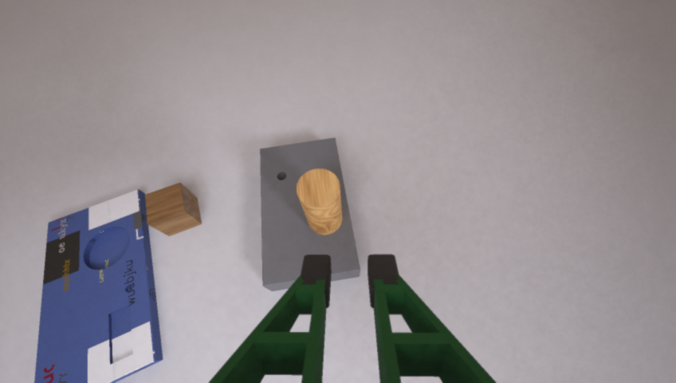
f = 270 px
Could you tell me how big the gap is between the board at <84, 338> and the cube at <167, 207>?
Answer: 0.020 m.
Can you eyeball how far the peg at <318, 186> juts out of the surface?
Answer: 0.063 m.
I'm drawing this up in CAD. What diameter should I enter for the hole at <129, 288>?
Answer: 0.007 m.
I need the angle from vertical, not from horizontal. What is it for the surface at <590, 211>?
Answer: 90 deg.
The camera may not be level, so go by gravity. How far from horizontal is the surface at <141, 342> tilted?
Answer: 0 deg.
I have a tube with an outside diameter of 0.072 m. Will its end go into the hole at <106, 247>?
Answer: No.
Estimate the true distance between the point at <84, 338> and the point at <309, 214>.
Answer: 0.235 m.
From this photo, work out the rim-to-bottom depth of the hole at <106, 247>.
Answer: 0.007 m.
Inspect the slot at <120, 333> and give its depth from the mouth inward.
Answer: 0.003 m.
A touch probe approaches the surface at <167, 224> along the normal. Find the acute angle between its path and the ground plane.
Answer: 0 deg.
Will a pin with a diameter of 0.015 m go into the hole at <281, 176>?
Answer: No.
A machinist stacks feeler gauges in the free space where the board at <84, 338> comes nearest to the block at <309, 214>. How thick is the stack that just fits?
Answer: 0.107 m.
